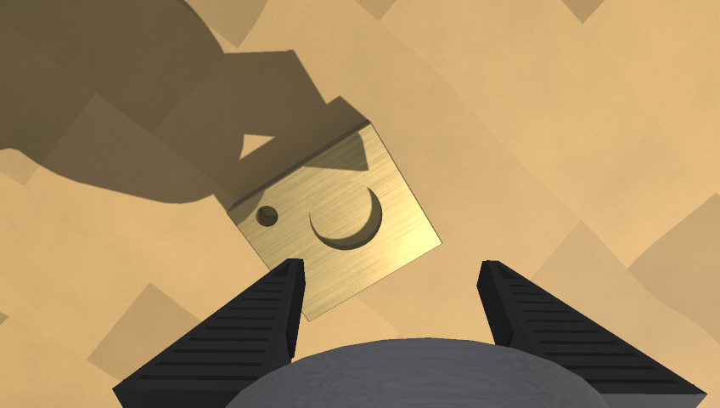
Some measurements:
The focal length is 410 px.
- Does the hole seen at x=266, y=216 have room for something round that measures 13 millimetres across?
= no
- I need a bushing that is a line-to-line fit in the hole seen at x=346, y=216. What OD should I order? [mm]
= 28
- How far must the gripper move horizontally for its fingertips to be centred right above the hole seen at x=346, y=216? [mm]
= 12
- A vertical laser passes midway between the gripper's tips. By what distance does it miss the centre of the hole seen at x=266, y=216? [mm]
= 42
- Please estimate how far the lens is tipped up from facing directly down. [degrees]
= 17
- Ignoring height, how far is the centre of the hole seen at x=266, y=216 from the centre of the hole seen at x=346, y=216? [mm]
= 30
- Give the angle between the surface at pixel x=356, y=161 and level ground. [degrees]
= 0
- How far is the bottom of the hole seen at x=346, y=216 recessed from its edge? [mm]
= 5
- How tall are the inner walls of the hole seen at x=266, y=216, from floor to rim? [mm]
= 14
